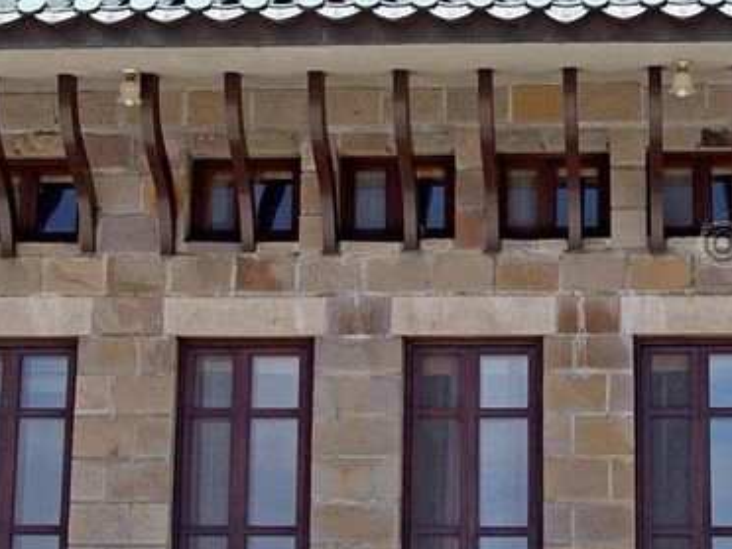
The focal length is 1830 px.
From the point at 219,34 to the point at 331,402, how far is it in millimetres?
2414

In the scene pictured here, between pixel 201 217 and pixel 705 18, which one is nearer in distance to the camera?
pixel 705 18

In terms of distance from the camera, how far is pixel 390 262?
11.2 meters

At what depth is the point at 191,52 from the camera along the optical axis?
1029 centimetres

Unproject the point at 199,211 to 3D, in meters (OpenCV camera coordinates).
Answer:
(-1.03, -0.40, 11.61)

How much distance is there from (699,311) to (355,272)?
2107 mm

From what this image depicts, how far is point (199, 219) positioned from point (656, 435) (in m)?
3.14

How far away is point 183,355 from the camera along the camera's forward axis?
11.4 m

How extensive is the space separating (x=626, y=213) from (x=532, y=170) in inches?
25.9

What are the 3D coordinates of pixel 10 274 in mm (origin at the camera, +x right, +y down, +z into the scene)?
(-2181, -3, 11568)

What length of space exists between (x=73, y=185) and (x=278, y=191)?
4.28 feet

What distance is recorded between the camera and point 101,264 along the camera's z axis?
1149cm

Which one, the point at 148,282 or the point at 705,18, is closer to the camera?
the point at 705,18

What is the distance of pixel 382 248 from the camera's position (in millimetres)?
11260

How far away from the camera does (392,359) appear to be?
36.5 feet

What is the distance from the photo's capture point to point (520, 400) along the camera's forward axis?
11.1 m

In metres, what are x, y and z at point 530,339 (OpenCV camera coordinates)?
(1.00, 0.39, 11.09)

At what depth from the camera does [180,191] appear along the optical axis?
37.5 ft

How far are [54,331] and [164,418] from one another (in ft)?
2.89

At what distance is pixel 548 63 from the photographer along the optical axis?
10.6m
